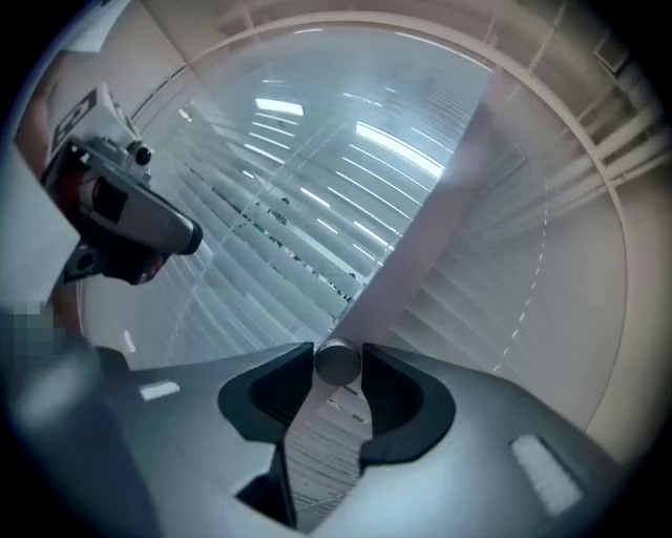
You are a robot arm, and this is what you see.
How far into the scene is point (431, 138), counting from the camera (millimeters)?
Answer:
159 millimeters
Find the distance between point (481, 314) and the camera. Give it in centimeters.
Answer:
11.6 centimeters
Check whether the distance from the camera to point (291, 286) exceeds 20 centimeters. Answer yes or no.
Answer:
no
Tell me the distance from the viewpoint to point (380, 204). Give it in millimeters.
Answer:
155 millimeters
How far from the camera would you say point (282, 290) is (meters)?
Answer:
0.153 meters
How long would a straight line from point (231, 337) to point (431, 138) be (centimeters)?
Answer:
34.8 centimeters
